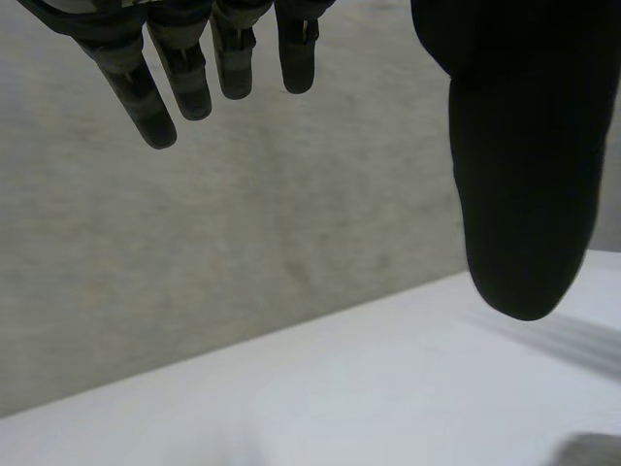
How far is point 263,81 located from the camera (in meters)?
0.68

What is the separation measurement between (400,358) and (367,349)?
6.3 centimetres

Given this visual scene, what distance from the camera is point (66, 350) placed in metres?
0.60

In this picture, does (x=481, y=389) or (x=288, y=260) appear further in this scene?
(x=288, y=260)

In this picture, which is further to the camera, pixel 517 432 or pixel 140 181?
pixel 140 181

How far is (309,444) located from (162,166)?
0.48 m

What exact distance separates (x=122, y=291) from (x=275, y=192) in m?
0.31

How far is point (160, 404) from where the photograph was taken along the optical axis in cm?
51.9

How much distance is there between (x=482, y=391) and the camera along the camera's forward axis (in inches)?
15.58

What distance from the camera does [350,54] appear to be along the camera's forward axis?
0.73 meters

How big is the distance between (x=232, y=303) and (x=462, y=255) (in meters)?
0.51

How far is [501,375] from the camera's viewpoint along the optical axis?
419 millimetres

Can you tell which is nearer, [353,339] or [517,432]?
[517,432]

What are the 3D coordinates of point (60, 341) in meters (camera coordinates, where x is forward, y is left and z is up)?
(0.602, 0.400, -0.168)

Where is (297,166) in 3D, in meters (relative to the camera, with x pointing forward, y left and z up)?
(0.708, 0.026, 0.130)

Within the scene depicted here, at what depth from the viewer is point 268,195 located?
69.4cm

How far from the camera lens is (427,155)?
31.44 inches

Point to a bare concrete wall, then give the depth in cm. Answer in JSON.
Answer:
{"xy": [244, 223], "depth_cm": 68.3}
